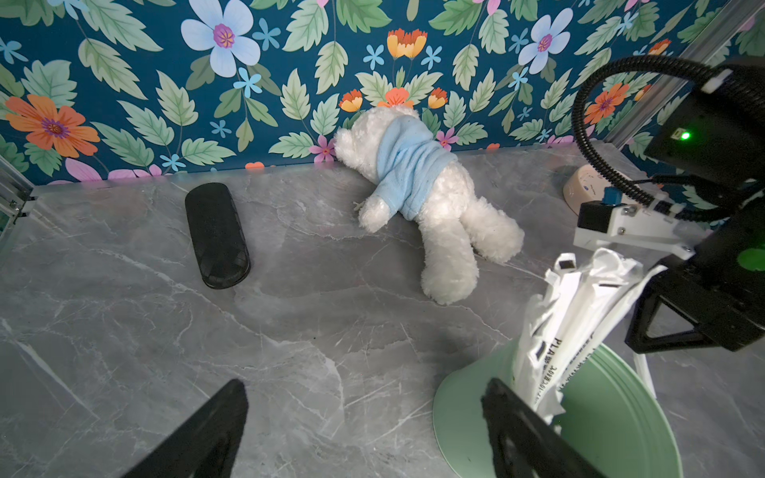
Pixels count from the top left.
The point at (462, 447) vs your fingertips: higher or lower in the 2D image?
In the 2D image, the point at (462, 447) appears lower than the fingertips.

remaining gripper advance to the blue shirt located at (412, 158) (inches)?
12.3 in in the pointing direction.

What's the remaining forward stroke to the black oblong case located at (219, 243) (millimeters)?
244 mm.

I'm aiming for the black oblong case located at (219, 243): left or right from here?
Left, as far as I can tell.

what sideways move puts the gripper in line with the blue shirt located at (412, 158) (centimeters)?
Roughly 5.9 cm to the right for the blue shirt located at (412, 158).

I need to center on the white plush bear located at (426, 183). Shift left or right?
Going by the photo, right.

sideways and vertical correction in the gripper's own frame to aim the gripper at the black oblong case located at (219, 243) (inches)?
Aligning the claw with the black oblong case located at (219, 243) in the tool frame takes 7.6 in to the left and 2.8 in down.

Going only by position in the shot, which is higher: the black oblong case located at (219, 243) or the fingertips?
The black oblong case located at (219, 243) is higher in the shot.

